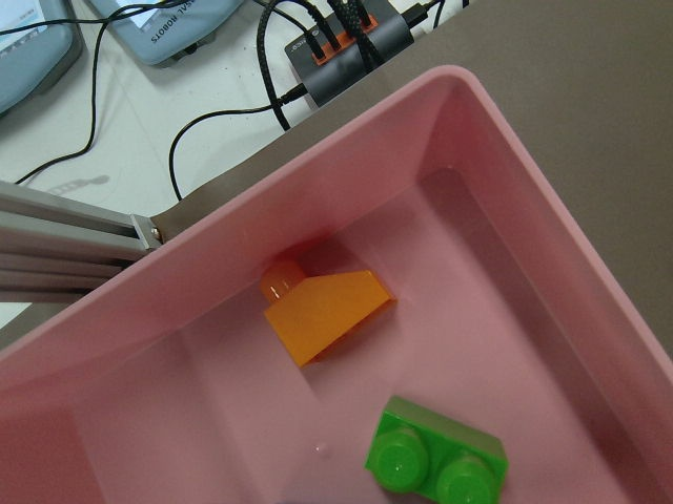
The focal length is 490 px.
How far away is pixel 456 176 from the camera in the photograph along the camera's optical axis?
282 millimetres

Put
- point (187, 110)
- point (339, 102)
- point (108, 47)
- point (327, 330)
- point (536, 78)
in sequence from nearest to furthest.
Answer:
point (327, 330), point (536, 78), point (339, 102), point (187, 110), point (108, 47)

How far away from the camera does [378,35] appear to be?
385 mm

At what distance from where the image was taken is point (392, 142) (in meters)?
0.223

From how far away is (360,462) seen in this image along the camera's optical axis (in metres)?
0.279

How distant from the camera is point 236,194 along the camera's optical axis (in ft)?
1.044

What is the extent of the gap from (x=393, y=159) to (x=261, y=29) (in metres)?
0.146

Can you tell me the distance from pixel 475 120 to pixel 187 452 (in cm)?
25.7

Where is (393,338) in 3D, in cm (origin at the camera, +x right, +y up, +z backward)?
(3.2, -5.1, -28.2)

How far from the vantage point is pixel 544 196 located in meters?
0.176

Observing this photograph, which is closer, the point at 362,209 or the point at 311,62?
the point at 362,209

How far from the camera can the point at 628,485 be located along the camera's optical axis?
24.5cm

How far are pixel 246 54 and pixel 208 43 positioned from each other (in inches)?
1.63

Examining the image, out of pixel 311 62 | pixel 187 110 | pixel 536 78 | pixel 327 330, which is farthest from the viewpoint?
pixel 187 110

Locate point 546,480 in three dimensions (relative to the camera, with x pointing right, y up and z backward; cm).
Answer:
(10.9, -12.1, -25.4)

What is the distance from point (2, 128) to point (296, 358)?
46.0cm

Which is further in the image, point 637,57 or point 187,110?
point 187,110

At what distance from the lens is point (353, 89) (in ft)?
1.004

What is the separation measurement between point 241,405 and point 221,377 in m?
0.022

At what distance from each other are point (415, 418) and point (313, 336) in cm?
6.6

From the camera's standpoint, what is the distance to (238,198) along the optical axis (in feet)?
0.676

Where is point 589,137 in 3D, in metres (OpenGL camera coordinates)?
(0.140, 0.063, -0.270)
